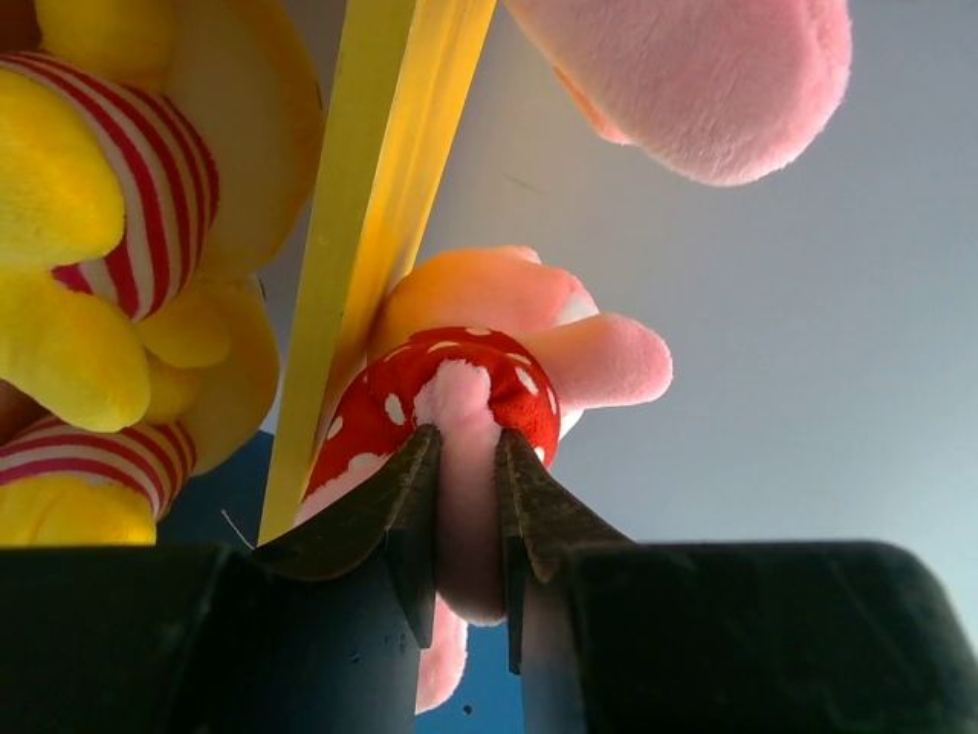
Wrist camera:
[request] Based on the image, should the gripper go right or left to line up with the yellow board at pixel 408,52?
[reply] left
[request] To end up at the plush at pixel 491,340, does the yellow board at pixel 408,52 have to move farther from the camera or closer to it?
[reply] farther
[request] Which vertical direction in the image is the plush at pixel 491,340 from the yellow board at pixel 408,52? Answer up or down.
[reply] down
